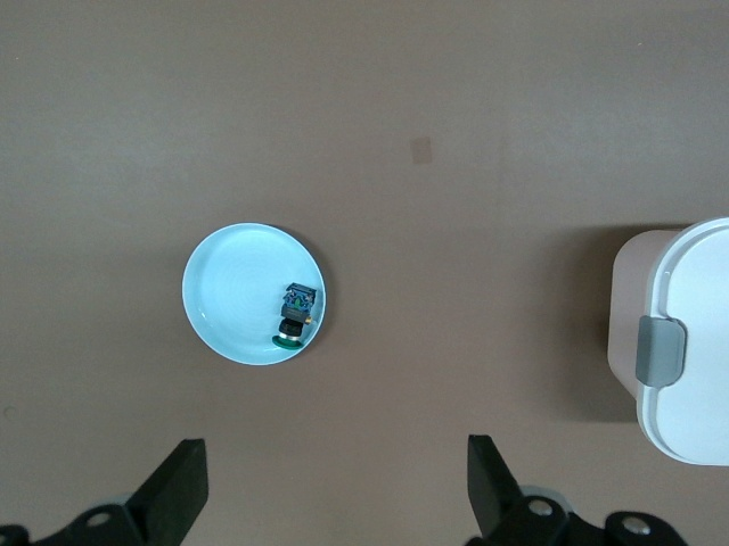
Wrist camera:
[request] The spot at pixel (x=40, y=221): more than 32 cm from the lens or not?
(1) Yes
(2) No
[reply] (1) Yes
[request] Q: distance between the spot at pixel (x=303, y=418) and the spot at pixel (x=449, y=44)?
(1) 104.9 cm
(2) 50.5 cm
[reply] (2) 50.5 cm
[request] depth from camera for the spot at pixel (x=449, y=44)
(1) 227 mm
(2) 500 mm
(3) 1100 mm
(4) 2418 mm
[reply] (2) 500 mm
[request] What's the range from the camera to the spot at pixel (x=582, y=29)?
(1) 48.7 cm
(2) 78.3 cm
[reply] (1) 48.7 cm
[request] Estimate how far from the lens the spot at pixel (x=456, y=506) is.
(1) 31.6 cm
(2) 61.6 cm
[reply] (2) 61.6 cm
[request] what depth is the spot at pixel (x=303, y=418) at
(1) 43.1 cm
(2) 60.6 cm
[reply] (2) 60.6 cm
